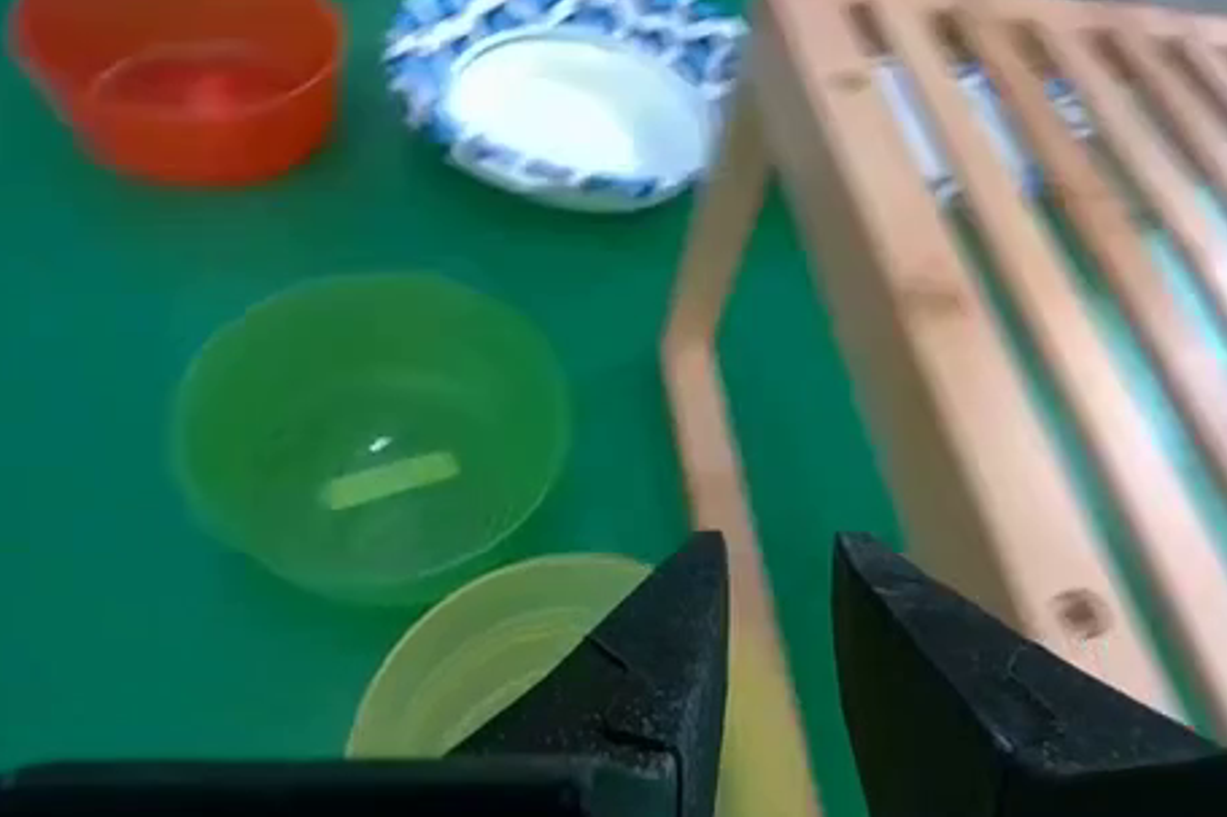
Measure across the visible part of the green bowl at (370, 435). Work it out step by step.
Real size ≈ 11.4 cm
Edges: (281, 575), (455, 286)
Apparent size = √((455 − 281)² + (575 − 286)²) = 337 px
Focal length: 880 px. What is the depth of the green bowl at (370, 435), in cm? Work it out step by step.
Distance from the camera = focal length × real size / apparent size = 880 × 11.4 / 337 = 29.8 cm
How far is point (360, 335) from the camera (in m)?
0.315
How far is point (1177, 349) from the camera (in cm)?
18.9
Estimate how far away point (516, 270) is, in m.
0.384
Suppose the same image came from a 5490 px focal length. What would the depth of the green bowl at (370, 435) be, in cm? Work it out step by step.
Distance from the camera = focal length × real size / apparent size = 5490 × 11.4 / 337 = 185.7 cm
